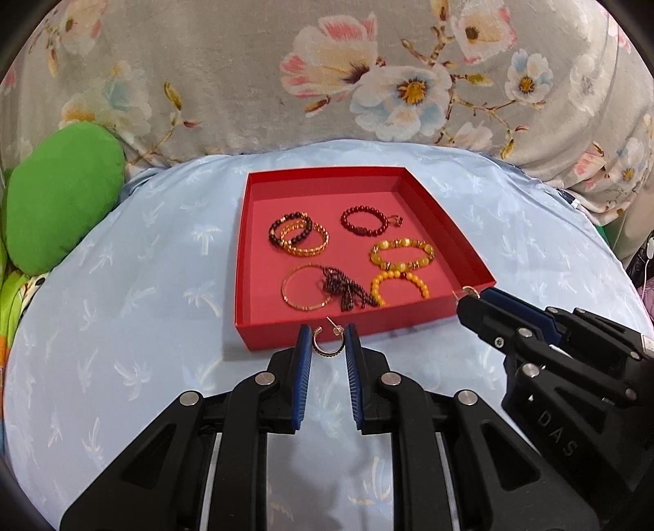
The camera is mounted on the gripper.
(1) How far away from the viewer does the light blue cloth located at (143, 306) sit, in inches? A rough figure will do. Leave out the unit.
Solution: 9
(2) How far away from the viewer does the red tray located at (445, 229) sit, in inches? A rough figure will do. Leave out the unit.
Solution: 11
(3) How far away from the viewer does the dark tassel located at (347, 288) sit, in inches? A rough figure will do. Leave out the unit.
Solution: 10
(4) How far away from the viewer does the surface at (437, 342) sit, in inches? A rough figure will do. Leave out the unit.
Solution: 9
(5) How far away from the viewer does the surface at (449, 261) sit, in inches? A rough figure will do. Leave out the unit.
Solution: 11
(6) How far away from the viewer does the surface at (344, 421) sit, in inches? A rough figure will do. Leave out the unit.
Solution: 7
